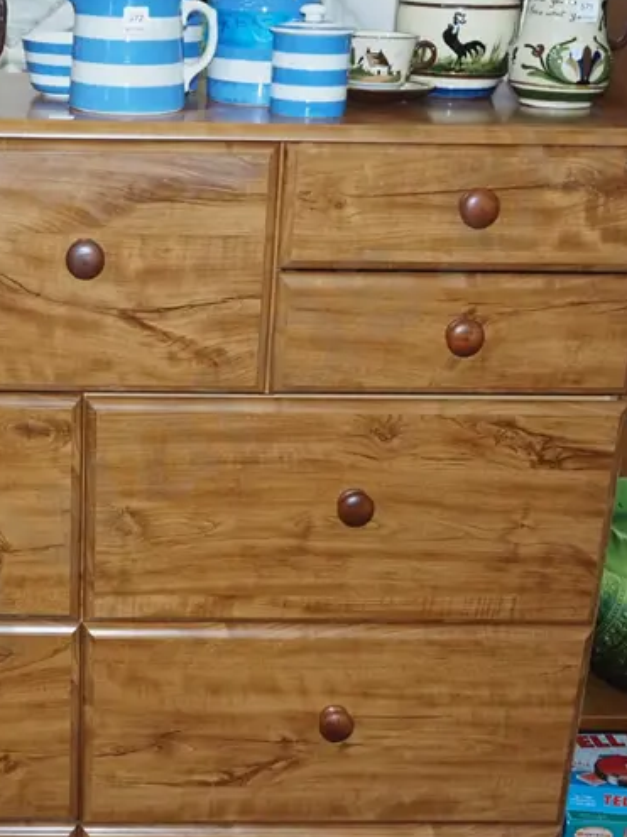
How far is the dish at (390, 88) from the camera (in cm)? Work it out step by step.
Opposite edges: (347, 89), (431, 89)
True size ≈ 9.3 cm
Apparent size = 431 - 347 = 84 px
Focal length ≈ 1500 px
Depth = focal length * true size / apparent size = 1500 * 9.3 / 84 = 166.1 cm
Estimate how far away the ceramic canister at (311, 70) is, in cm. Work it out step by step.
Opposite edges: (310, 20), (310, 120)
True size ≈ 10.3 cm
Apparent size = 120 - 20 = 100 px
Depth = focal length * true size / apparent size = 1500 * 10.3 / 100 = 154.5 cm
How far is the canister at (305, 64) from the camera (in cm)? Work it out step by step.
Opposite edges: (311, 21), (311, 120)
True size ≈ 10.2 cm
Apparent size = 120 - 21 = 99 px
Depth = focal length * true size / apparent size = 1500 * 10.2 / 99 = 154.5 cm
